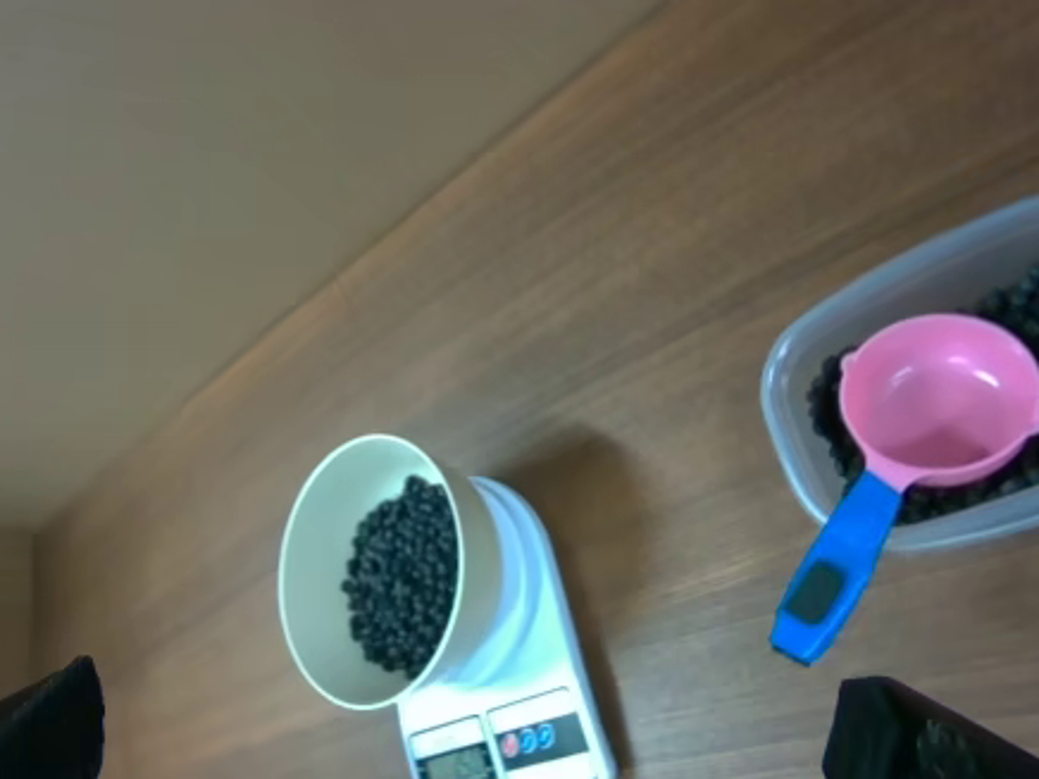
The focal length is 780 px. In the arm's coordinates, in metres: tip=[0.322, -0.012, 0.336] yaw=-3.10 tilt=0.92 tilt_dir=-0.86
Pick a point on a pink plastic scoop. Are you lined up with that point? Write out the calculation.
Pink plastic scoop: pixel (944, 377)
Going straight down, the gripper lands at: (954, 645)
Error right in the picture ≈ 0.018 m
Error up in the picture ≈ 0.115 m
Picture right, in the arm's axes = (cos(yaw), sin(yaw)) = (cos(-3.10), sin(-3.10)) = (-0.999, -0.042)
Picture up, in the arm's axes = (-sin(yaw), cos(yaw)) = (0.042, -0.999)
Move = error right × picture right + error up × picture up = 0.018 × (-0.999, -0.042) + 0.115 × (0.042, -0.999) = (-0.013, -0.116) m
Goal = tip + move = (0.322, -0.012) + (-0.013, -0.116) = (0.309, -0.128) m
Length of the move = √((-0.013)² + (-0.116)²) = 0.117 m
Lined up (within 0.02 m)? 0.117 ≥ 0.02, so no
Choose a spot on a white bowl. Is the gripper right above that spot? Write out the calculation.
White bowl: pixel (361, 475)
Going straight down, the gripper lands at: (954, 645)
Error right in the picture ≈ -0.334 m
Error up in the picture ≈ 0.108 m
Picture right, in the arm's axes = (cos(yaw), sin(yaw)) = (cos(-3.10), sin(-3.10)) = (-0.999, -0.042)
Picture up, in the arm's axes = (-sin(yaw), cos(yaw)) = (0.042, -0.999)
Move = error right × picture right + error up × picture up = -0.334 × (-0.999, -0.042) + 0.108 × (0.042, -0.999) = (0.338, -0.094) m
Goal = tip + move = (0.322, -0.012) + (0.338, -0.094) = (0.660, -0.106) m
Length of the move = √(0.338² + (-0.094)²) = 0.351 m
Lined up (within 0.02 m)? 0.351 ≥ 0.02, so no
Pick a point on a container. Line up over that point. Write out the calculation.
Container: pixel (975, 258)
Going straight down, the gripper lands at: (954, 645)
Error right in the picture ≈ 0.038 m
Error up in the picture ≈ 0.161 m
Picture right, in the arm's axes = (cos(yaw), sin(yaw)) = (cos(-3.10), sin(-3.10)) = (-0.999, -0.042)
Picture up, in the arm's axes = (-sin(yaw), cos(yaw)) = (0.042, -0.999)
Move = error right × picture right + error up × picture up = 0.038 × (-0.999, -0.042) + 0.161 × (0.042, -0.999) = (-0.031, -0.162) m
Goal = tip + move = (0.322, -0.012) + (-0.031, -0.162) = (0.291, -0.174) m
Length of the move = √((-0.031)² + (-0.162)²) = 0.165 m
Lined up before the move (within 0.02 m)? 0.165 ≥ 0.02, so no
